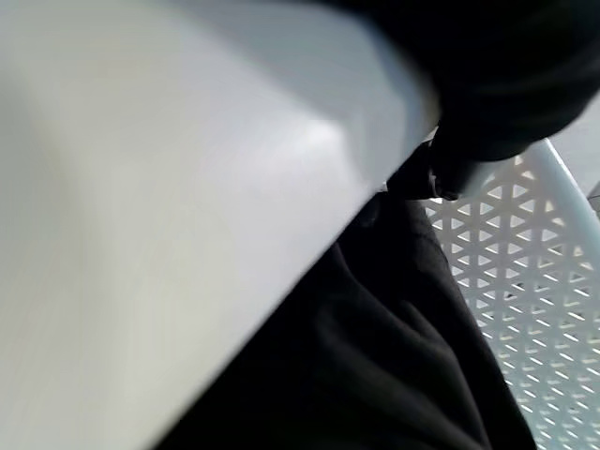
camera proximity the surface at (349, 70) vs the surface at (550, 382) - The surface at (349, 70).
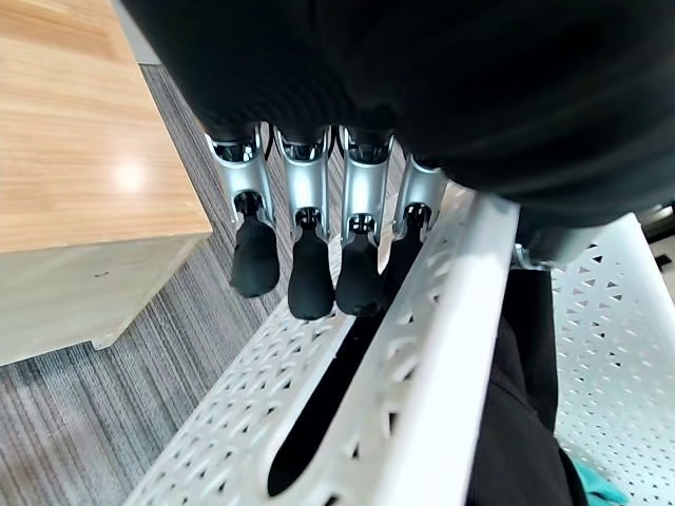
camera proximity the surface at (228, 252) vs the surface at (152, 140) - The surface at (152, 140).
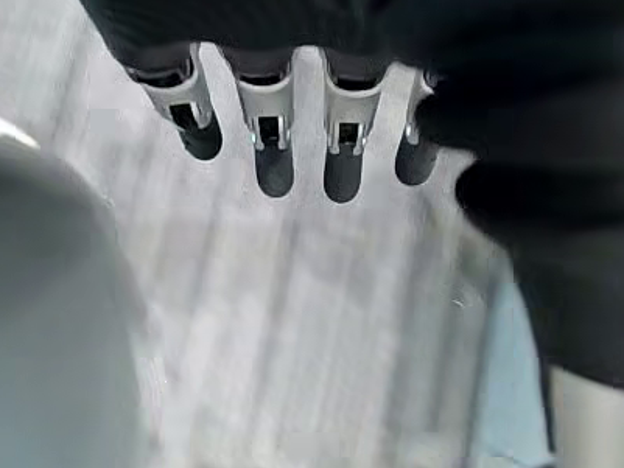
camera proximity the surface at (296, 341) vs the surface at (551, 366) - The surface at (551, 366).
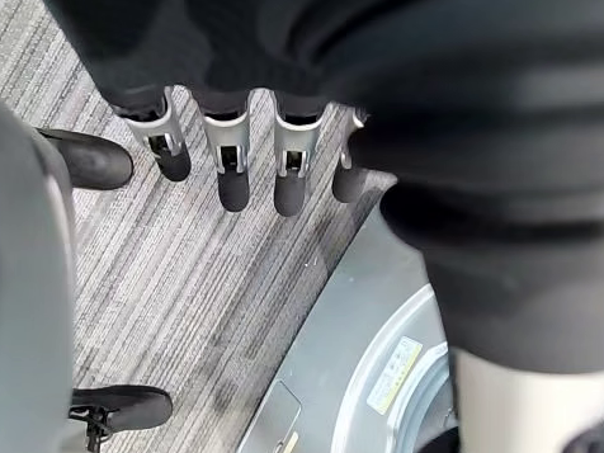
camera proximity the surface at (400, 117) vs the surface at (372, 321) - The surface at (400, 117).
